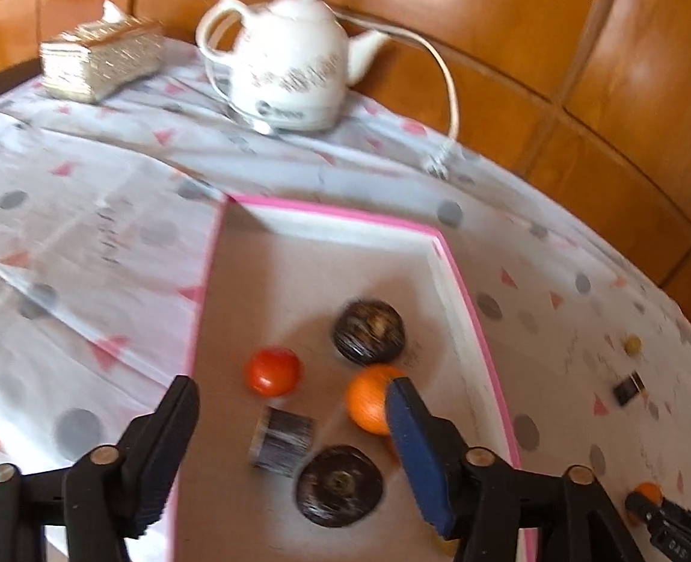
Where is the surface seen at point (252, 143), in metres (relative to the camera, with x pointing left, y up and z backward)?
(0.097, 0.149, -0.371)

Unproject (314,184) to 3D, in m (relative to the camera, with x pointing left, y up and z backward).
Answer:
(0.029, 0.095, -0.354)

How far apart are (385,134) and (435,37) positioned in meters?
0.168

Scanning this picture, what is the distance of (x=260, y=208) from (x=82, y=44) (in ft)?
1.204

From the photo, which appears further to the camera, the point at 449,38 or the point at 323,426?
the point at 449,38

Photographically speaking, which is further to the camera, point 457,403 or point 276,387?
point 457,403

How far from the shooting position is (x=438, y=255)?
311mm

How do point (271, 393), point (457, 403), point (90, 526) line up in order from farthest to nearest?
point (457, 403) → point (271, 393) → point (90, 526)

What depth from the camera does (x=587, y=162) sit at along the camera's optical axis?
18.24 inches

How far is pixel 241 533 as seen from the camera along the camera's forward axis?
0.144 meters

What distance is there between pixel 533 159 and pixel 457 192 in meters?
0.212

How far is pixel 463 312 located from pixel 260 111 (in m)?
0.321

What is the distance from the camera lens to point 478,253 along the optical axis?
37.4 cm

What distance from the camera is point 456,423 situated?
0.226 m

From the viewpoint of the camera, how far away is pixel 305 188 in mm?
350

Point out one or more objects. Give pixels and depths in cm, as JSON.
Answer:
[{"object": "pink-rimmed box", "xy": [468, 314], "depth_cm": 26.3}, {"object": "tomato", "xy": [273, 371], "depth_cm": 18.7}]

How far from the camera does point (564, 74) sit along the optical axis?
0.398 metres

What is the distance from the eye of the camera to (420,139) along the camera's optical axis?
0.499 meters
